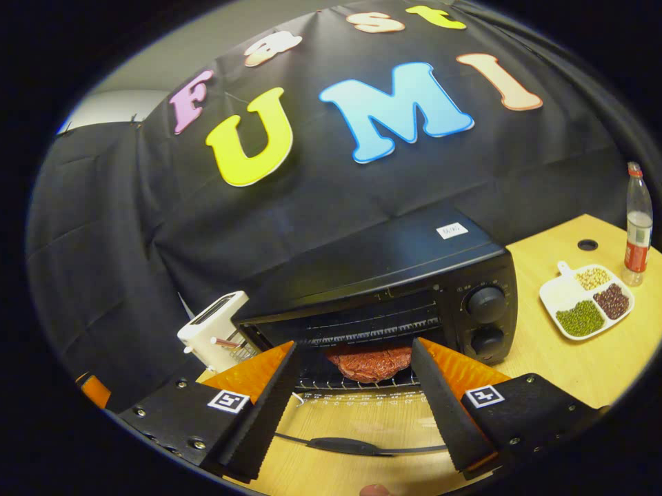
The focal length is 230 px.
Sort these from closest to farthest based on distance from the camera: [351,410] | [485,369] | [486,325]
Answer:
[485,369] < [486,325] < [351,410]

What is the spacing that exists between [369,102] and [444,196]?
0.318m

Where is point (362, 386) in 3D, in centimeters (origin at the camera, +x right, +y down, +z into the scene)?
(3.5, 20.0, 22.9)

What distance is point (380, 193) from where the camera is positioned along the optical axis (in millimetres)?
503

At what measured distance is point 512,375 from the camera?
15.4 cm

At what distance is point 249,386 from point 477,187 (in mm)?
562

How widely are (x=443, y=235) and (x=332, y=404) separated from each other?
0.299 metres

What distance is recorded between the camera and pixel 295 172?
1.780 ft

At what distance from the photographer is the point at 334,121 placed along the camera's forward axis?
1.528ft

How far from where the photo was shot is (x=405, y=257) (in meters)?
0.203

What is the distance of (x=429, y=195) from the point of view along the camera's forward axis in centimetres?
47.0

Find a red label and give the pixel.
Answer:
(636, 257)

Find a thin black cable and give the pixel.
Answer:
[349,446]

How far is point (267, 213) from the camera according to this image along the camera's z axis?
24.12 inches

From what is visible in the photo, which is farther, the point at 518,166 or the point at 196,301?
the point at 196,301

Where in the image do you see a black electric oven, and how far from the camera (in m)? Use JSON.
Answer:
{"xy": [384, 275], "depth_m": 0.186}

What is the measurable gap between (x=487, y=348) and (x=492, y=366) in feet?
0.272

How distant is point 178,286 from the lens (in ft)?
2.570

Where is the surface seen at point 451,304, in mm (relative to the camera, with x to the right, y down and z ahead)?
(101, 54, 161)

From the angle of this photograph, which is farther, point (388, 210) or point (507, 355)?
point (388, 210)
